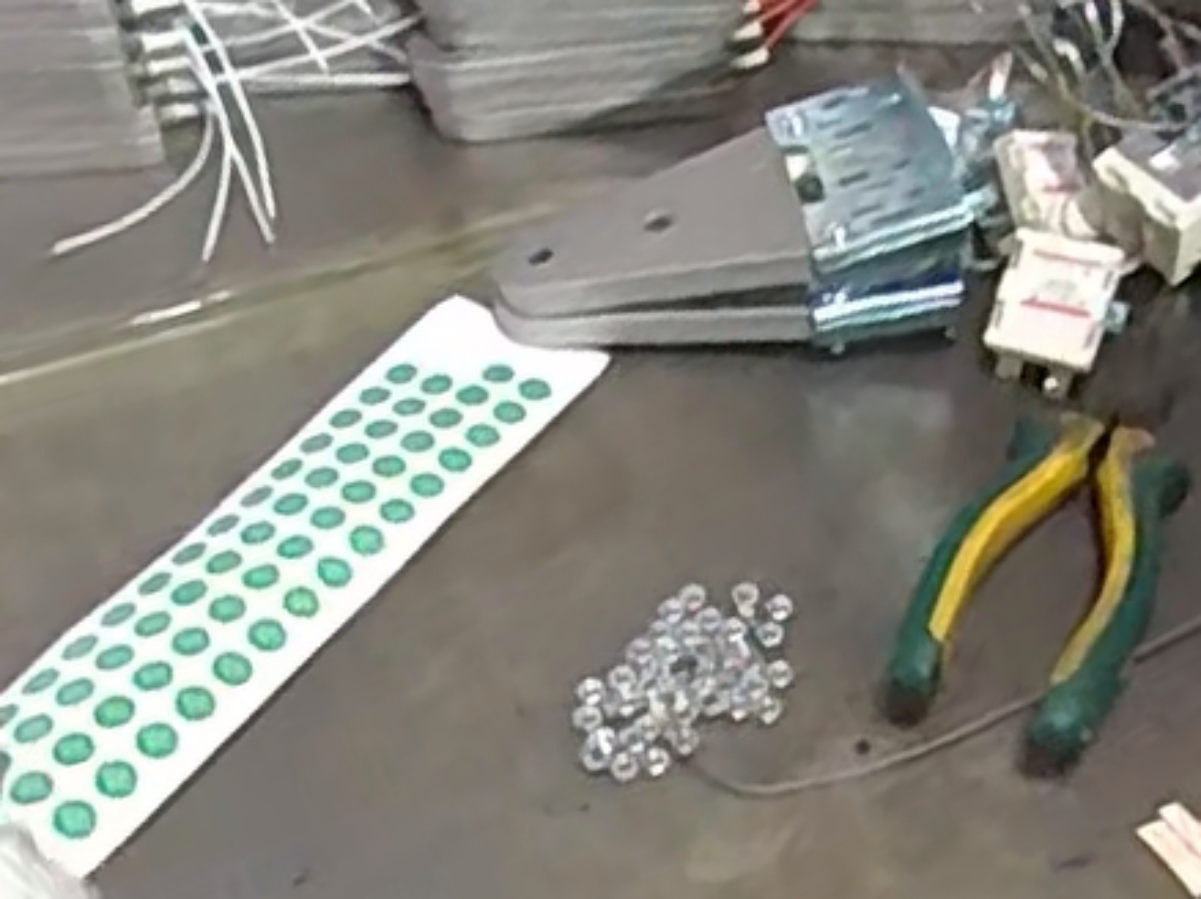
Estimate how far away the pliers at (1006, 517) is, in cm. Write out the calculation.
Edges: (1195, 327), (1026, 729)
Physical size across the view ≈ 11.5 cm
Size in the image = sqrt((1195 - 1026)^2 + (729 - 327)^2) = 436 px
Focal length ≈ 1680 px
Depth = focal length * physical size / size in the image = 1680 * 11.5 / 436 = 44.3 cm
